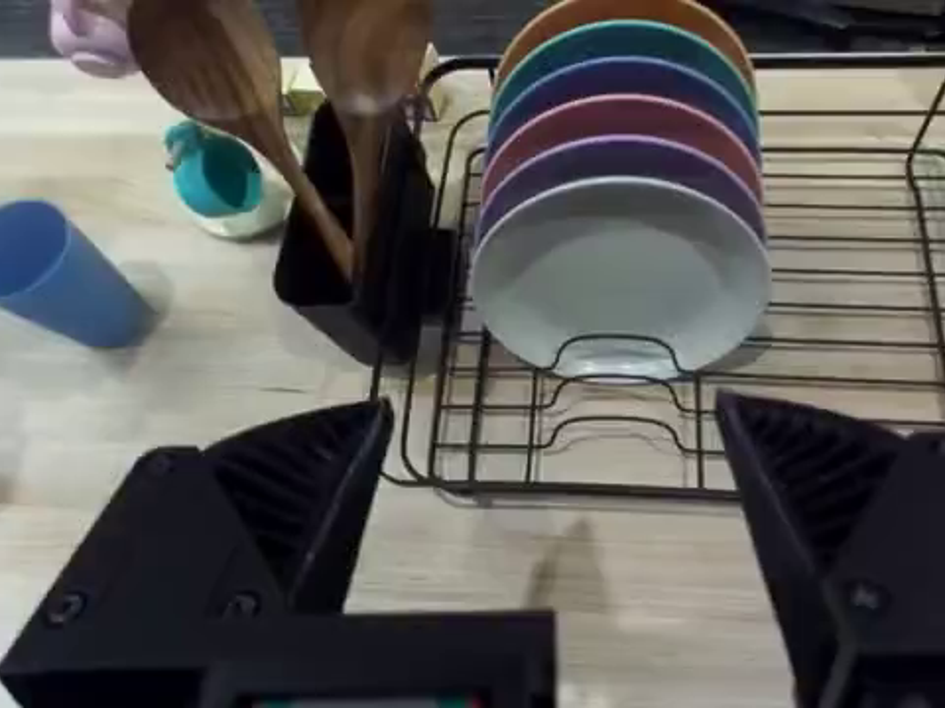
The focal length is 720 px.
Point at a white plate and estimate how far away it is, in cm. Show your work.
Pixel: (621, 256)
Endpoints: (471, 274), (768, 281)
Apparent size = √((768 - 471)² + (281 - 274)²) = 297 px
Physical size ≈ 17.1 cm
Depth = focal length × physical size / apparent size = 720 × 17.1 / 297 = 41.5 cm
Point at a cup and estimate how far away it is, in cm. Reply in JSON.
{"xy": [8, 248], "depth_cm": 48.7}
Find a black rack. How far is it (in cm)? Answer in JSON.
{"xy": [932, 292], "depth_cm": 50.9}
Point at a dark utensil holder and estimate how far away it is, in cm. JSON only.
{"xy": [367, 315], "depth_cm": 41.0}
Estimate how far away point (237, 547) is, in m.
0.125
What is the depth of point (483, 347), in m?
0.514
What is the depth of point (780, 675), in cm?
42.1
